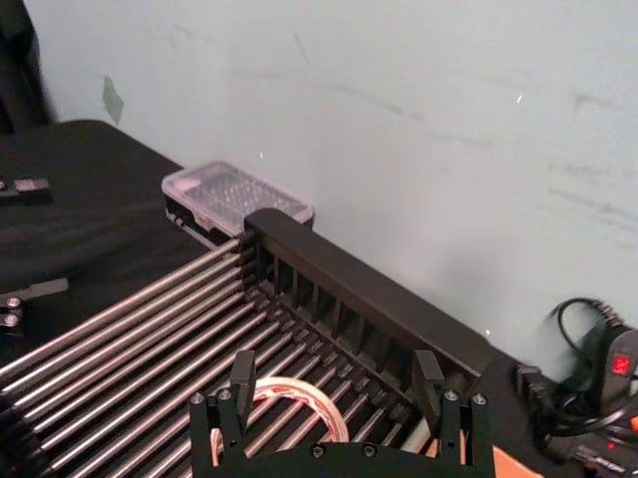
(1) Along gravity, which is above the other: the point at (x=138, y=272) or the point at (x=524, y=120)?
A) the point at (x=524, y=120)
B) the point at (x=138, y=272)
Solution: A)
